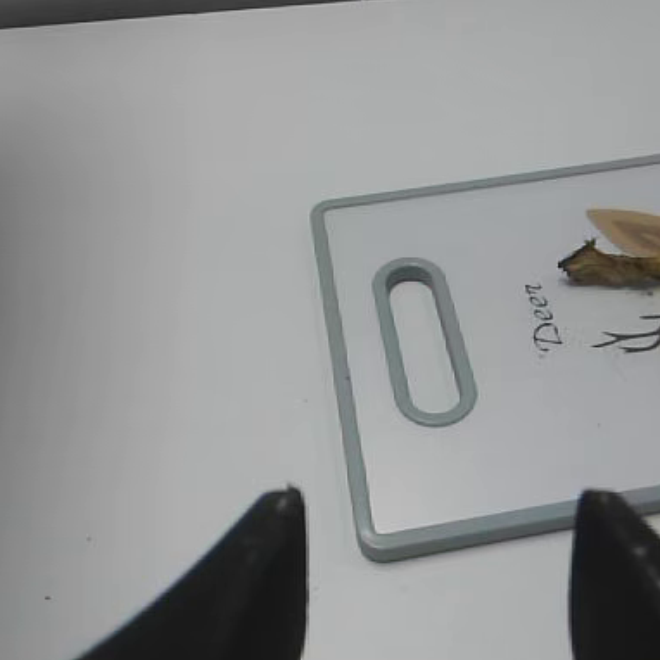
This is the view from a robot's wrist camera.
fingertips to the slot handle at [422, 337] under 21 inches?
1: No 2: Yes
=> 2
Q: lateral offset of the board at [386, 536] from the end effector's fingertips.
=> 0.8 inches to the left
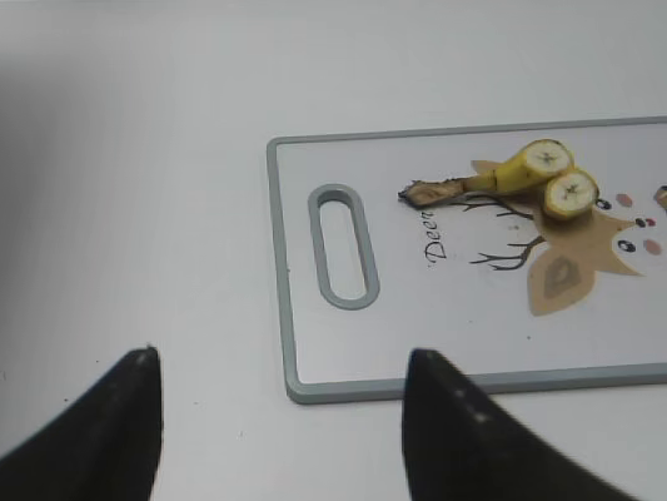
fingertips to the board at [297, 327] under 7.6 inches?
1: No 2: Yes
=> 1
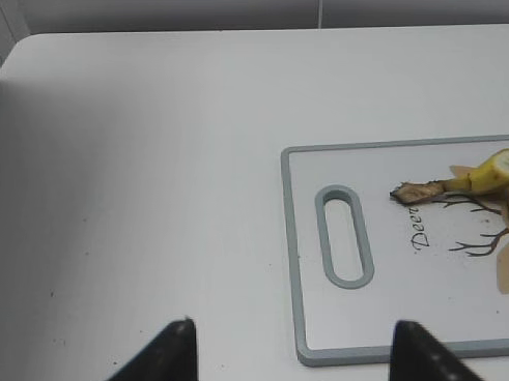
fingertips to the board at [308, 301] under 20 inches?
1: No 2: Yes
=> 2
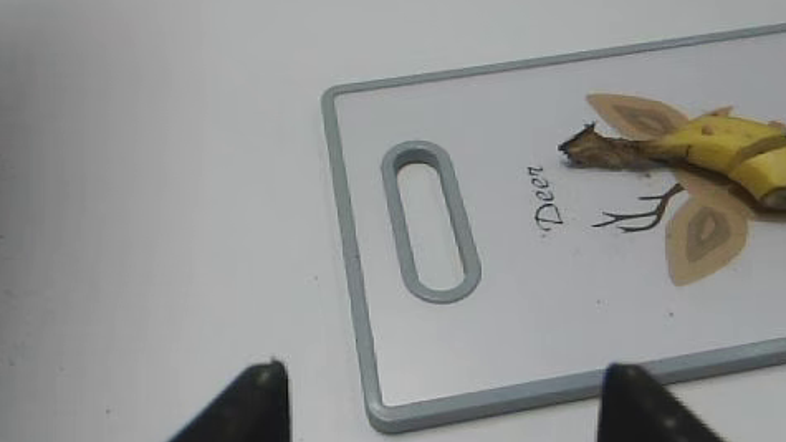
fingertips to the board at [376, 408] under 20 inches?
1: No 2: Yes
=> 2
